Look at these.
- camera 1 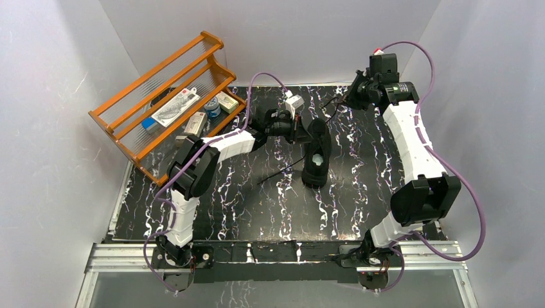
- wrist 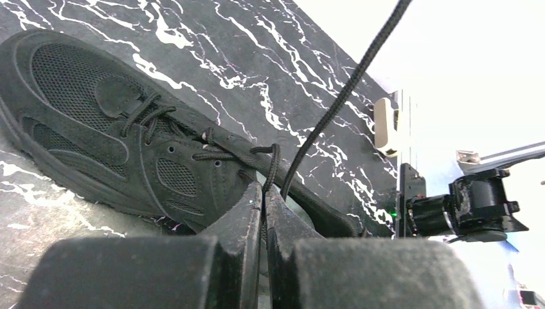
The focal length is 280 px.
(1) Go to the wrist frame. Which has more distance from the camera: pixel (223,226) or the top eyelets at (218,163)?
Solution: Of the pair the top eyelets at (218,163) and pixel (223,226), the one farther out is the top eyelets at (218,163).
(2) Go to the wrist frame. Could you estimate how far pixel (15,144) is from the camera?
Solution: The distance between the lens and pixel (15,144) is 19.2 cm.
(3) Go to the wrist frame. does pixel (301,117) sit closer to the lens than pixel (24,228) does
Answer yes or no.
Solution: no
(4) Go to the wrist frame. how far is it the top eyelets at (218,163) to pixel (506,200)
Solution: Taking depth into account, the top eyelets at (218,163) and pixel (506,200) are 37.7 cm apart.
